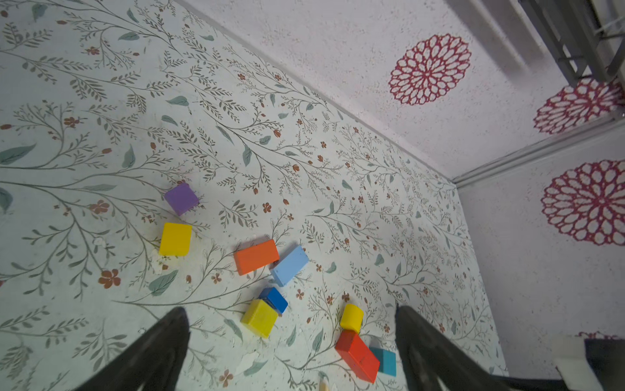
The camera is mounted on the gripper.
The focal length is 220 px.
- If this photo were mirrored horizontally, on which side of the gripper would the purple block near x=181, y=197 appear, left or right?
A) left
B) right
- B)
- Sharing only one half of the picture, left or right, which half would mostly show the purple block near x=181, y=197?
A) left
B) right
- A)
